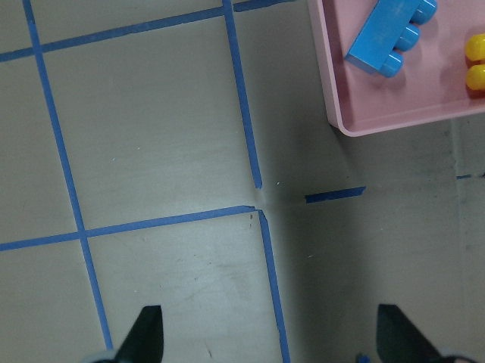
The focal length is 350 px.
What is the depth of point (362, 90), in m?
0.413
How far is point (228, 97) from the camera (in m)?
0.425
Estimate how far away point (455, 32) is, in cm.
39.7
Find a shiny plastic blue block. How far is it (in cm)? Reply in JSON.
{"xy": [388, 30], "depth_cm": 37.2}
